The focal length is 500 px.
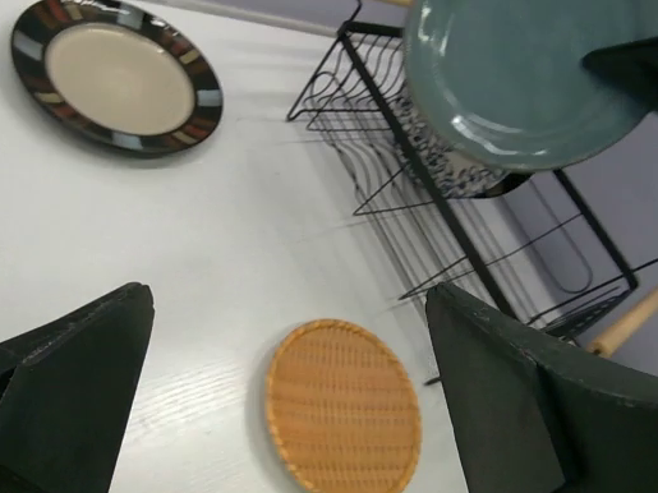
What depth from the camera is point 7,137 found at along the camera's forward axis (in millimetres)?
435

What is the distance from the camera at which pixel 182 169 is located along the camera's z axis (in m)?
0.530

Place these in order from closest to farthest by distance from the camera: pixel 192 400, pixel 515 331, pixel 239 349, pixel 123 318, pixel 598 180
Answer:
pixel 515 331 → pixel 123 318 → pixel 192 400 → pixel 239 349 → pixel 598 180

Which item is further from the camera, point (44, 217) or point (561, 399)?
point (44, 217)

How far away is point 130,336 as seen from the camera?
129 mm

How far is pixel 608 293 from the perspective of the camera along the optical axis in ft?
2.565

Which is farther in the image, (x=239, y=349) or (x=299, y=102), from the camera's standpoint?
(x=299, y=102)

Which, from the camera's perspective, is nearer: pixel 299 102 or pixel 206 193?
pixel 206 193

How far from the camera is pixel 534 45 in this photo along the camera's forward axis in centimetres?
43.0

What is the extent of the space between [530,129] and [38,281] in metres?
0.432

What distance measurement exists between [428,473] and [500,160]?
0.321 metres

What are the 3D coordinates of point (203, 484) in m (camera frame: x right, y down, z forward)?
(-0.099, 0.188, 0.393)

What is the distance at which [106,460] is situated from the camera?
114 millimetres

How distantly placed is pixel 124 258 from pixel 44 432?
1.255 ft

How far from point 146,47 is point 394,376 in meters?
0.469

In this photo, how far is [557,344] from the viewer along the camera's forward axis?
0.097 metres

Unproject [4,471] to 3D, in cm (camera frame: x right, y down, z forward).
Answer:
(-5.0, 3.5, 7.6)

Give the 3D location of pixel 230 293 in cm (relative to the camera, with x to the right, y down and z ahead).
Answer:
(-9.7, 4.6, 49.0)

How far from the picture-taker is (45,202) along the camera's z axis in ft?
1.401

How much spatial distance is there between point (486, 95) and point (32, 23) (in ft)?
1.479

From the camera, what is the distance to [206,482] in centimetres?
39.5

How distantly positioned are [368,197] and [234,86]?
232 millimetres

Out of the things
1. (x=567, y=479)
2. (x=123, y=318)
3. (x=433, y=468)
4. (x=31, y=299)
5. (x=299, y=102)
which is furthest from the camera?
(x=299, y=102)
